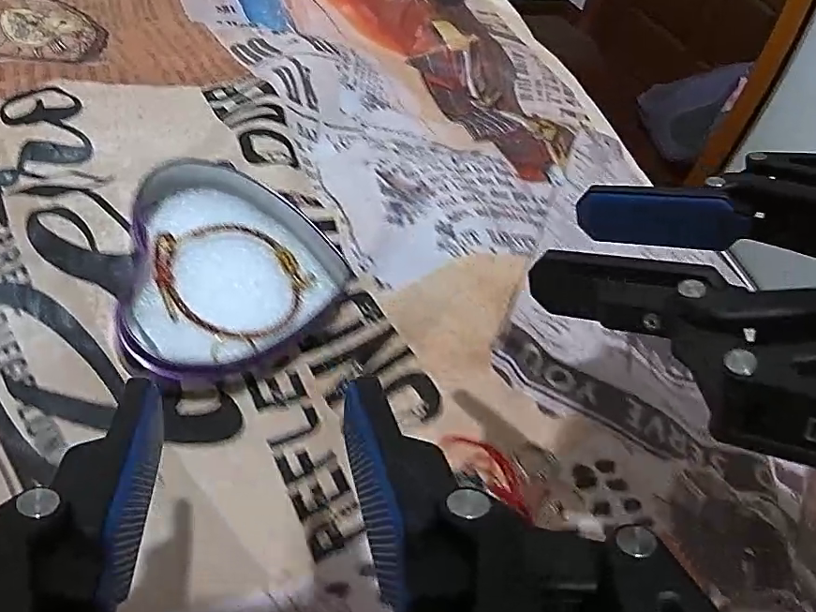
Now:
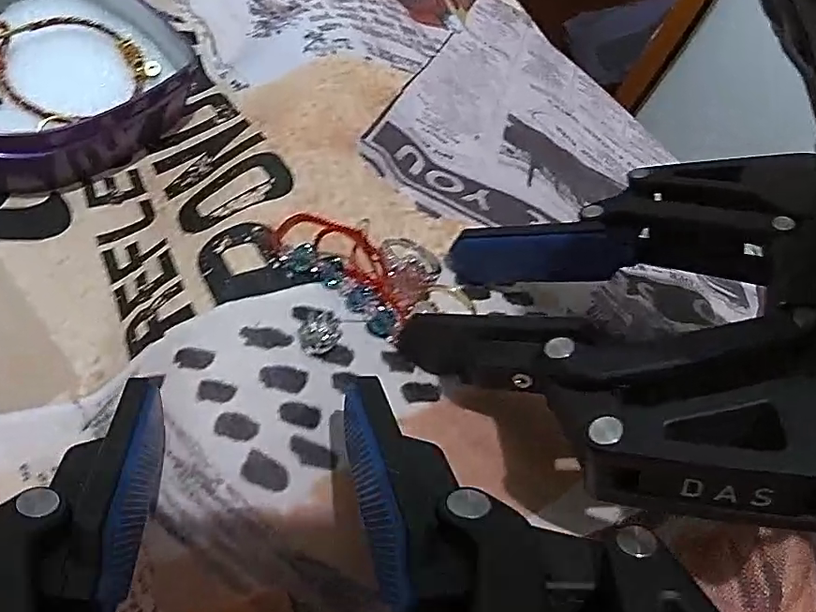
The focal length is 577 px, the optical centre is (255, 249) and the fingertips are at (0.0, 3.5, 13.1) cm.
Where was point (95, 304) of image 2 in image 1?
[276, 510]
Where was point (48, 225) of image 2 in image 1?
[222, 429]
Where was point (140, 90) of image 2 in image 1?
[299, 301]
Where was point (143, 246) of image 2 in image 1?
[313, 454]
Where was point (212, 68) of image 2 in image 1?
[353, 260]
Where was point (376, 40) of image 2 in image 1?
[496, 223]
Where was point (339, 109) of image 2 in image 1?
[477, 325]
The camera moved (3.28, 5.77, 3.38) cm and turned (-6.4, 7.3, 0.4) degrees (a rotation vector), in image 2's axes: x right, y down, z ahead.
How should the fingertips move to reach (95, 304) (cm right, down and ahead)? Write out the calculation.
Same point in image 1: (276, 510)
Lens distortion: too large to triangulate
Depth ~ 18.0 cm
Right of the camera ~ -5.2 cm
Down from the camera ~ 1.8 cm
From the fingertips = (right, down, depth) - fingertips = (-5.2, 1.8, 18.0) - (0.0, 3.5, 13.1) = (-5.2, -1.7, 4.9) cm
Between the fingers? no
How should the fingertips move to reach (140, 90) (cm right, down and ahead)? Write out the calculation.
Same point in image 1: (299, 301)
Lens distortion: small
Without the rotation = (299, 301) rotated by (6.4, -7.3, -0.4) degrees = (225, 236)
Disparity in y = 236 - 90 = 146 px
Pixels from centre = 236 - 249 = -13 px
Depth = (focal length * move down - pixels from centre * move ahead) / disparity = (577 * 5.77 - (-13) * 3.38) / 146 = (3329.29 - (-43.94)) / 146 = 3373.23 / 146 = 23.1 cm
Right of the camera ~ -4.8 cm
Down from the camera ~ -6.6 cm
From the fingertips = (right, down, depth) - fingertips = (-4.8, -6.6, 23.1) - (0.0, 3.5, 13.1) = (-4.8, -10.1, 10.0) cm
Between the fingers? no
